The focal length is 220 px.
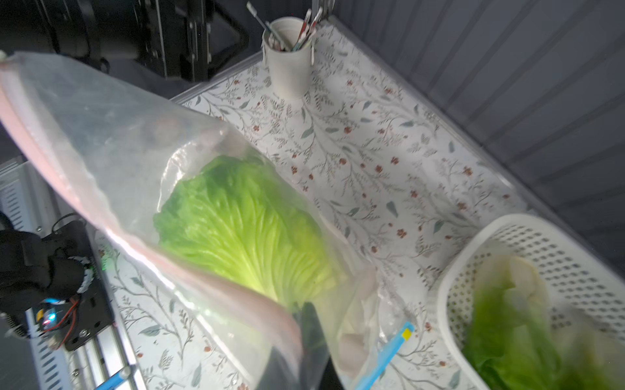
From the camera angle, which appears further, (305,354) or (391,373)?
(391,373)

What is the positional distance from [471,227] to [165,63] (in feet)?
1.675

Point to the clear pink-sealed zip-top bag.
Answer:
(111, 142)

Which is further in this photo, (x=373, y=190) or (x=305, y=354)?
(x=373, y=190)

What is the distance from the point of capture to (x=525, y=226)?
0.325 m

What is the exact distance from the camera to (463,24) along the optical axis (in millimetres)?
394

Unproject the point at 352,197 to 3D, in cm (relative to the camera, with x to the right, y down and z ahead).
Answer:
(9.7, 1.1, 43.1)

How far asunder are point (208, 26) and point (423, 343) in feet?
1.547

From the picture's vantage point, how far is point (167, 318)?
14.30 inches

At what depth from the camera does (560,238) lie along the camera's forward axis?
1.024ft

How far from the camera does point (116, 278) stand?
1.263ft

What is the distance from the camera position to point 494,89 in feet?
1.333

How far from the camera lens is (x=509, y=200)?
425 mm

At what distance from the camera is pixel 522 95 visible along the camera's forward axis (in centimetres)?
37.7

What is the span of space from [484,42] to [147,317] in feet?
2.376

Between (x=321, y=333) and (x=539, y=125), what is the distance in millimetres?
529

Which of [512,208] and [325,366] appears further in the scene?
[512,208]

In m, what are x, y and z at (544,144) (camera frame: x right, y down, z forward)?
(0.429, -0.078, 0.388)
